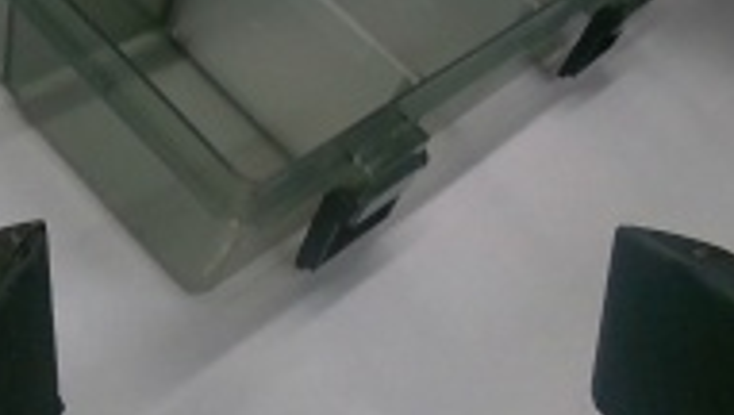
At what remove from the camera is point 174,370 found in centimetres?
15.7

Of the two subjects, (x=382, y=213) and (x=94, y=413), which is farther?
(x=382, y=213)

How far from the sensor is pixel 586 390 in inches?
7.76

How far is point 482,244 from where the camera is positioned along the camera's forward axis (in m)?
0.211

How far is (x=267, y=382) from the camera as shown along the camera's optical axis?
0.164 m

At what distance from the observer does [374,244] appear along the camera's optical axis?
7.74 inches

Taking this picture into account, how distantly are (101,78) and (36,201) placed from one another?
37 millimetres

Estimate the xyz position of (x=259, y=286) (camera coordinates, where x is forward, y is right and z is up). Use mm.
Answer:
(177, -23, -17)

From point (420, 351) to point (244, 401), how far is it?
0.044m

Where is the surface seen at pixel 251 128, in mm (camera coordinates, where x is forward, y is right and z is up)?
(201, -28, 19)

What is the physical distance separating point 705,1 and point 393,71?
0.652 feet

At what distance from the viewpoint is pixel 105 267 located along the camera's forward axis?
16.3 cm

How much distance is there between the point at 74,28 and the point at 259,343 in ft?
0.232

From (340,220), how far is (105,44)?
0.182 ft

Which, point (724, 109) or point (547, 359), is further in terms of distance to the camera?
point (724, 109)

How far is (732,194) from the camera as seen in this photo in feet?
0.868

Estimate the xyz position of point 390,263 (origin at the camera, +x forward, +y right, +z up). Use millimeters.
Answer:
(195, 5, -13)

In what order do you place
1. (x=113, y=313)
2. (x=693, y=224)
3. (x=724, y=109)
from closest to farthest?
(x=113, y=313) → (x=693, y=224) → (x=724, y=109)

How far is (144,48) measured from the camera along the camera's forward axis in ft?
0.659

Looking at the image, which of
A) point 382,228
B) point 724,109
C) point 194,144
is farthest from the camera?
point 724,109

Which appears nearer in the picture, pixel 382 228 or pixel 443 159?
pixel 382 228

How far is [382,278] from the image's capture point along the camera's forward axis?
0.191m

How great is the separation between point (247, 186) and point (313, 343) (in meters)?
0.050
